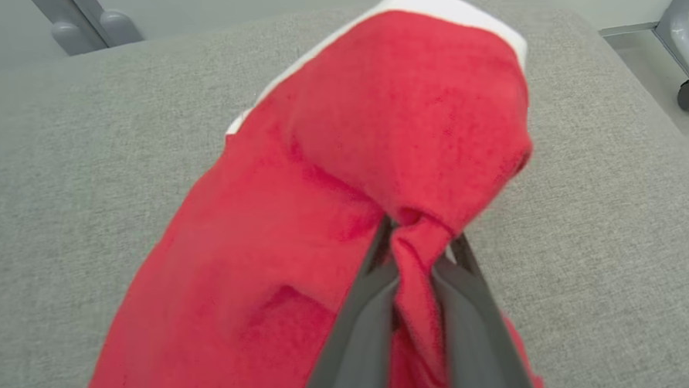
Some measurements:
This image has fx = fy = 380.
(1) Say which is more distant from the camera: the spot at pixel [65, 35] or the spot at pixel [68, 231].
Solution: the spot at pixel [65, 35]
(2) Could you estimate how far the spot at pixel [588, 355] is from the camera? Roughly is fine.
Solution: 165 millimeters
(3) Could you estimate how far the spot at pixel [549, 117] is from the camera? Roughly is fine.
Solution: 234 millimeters
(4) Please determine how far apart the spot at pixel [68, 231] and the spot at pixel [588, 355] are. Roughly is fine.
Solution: 276 millimeters
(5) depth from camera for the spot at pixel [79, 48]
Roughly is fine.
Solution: 596 millimeters
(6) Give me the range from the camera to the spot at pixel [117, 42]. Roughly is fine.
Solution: 596 millimeters
